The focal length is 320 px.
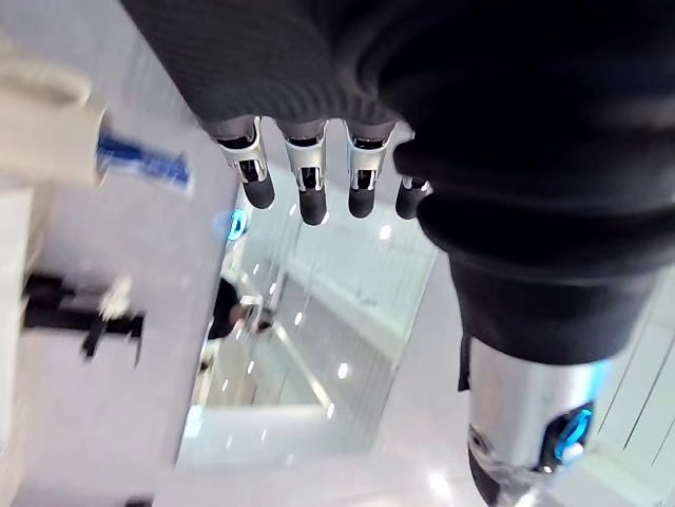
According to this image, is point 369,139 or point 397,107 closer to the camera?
point 397,107

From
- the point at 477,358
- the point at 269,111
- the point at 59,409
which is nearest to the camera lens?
the point at 269,111

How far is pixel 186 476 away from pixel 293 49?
1.053 metres

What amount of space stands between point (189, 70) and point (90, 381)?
0.803 meters

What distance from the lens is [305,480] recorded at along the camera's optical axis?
1.035 metres

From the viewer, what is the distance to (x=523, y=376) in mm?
104

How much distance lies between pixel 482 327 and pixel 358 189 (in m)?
0.119

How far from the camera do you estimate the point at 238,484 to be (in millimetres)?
919

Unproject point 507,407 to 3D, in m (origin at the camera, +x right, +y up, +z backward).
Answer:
(0.069, -0.062, -0.138)

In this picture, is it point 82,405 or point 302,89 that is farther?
point 82,405

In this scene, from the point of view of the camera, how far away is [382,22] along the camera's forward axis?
0.182 feet

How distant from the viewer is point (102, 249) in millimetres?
597

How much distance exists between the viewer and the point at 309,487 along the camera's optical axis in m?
1.050

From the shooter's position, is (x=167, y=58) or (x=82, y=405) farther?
(x=82, y=405)

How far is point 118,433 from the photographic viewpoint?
70.8cm

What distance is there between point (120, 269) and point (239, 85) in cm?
68.1

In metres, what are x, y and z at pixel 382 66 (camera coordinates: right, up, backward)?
(0.007, 0.040, -0.064)

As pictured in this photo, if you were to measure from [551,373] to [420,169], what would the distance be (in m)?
0.078

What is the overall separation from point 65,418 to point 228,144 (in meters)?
0.814

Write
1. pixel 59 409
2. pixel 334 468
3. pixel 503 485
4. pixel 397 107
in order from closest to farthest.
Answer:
pixel 397 107
pixel 503 485
pixel 59 409
pixel 334 468

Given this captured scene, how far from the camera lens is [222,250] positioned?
71.1cm

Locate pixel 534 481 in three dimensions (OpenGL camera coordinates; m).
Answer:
(0.090, -0.105, -0.154)

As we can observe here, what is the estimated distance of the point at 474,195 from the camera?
2.63 inches
